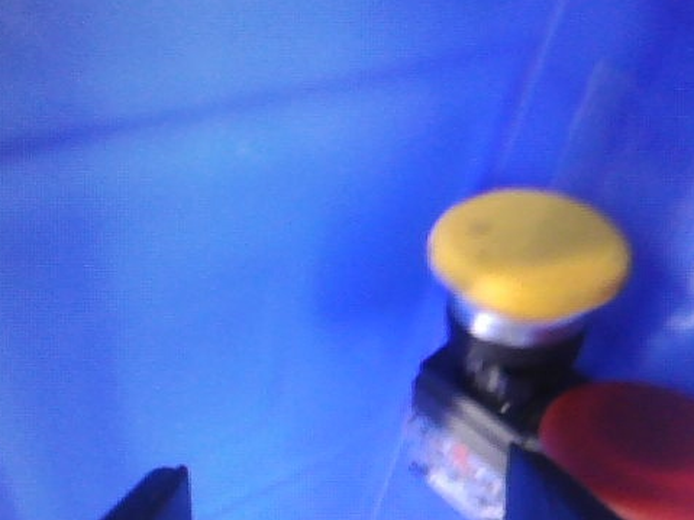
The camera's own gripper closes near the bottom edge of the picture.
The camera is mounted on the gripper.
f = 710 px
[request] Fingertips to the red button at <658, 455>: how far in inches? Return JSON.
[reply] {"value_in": 2.3}
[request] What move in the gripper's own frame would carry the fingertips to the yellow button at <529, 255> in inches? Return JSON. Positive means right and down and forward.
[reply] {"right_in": 1.3, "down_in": -1.4, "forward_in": 1.2}
